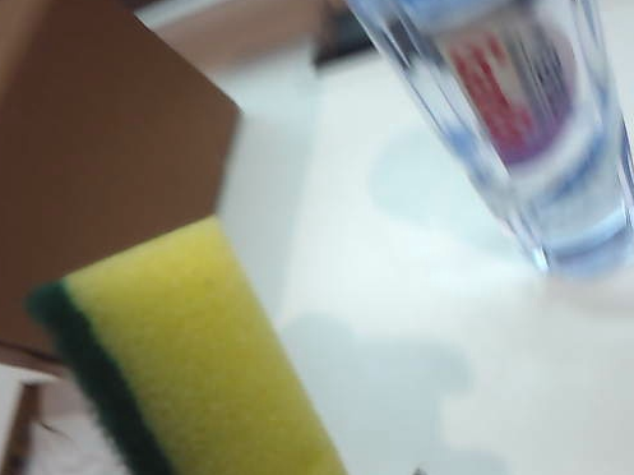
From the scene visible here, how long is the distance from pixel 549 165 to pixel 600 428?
0.436 ft

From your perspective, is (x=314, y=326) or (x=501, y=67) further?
(x=314, y=326)

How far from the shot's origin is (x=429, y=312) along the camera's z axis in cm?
32.2

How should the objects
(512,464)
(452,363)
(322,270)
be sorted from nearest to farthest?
(512,464) → (452,363) → (322,270)

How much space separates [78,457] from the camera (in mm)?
334

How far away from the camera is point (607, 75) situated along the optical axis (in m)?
0.179

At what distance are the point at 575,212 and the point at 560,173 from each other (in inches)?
1.23

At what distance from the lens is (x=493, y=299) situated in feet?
0.998

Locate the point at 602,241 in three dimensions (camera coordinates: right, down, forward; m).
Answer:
(0.127, 0.002, 0.250)

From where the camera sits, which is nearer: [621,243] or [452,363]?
[621,243]

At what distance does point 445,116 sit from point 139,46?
0.967 feet

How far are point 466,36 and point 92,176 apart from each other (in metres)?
0.284

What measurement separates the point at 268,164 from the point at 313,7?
15.6 cm

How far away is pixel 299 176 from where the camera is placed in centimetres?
42.5

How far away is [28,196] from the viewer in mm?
333

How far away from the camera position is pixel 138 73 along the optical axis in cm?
40.5

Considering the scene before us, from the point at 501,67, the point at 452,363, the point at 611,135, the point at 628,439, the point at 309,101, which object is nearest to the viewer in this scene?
the point at 501,67

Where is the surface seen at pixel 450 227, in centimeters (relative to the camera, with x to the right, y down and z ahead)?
(7.9, -0.6, 33.8)

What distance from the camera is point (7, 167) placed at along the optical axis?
32.5 cm

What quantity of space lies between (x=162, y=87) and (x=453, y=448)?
12.10 inches

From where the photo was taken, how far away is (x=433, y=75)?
0.525 ft

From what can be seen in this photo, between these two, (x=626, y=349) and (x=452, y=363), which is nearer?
(x=626, y=349)

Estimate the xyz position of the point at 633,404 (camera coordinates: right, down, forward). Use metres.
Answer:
(0.140, 0.074, 0.248)
